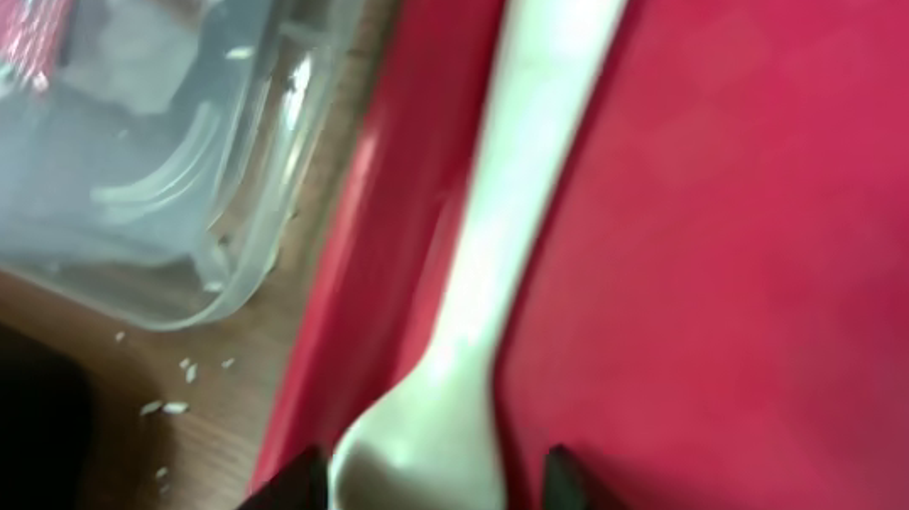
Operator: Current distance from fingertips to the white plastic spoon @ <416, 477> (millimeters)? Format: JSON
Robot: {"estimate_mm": 4}
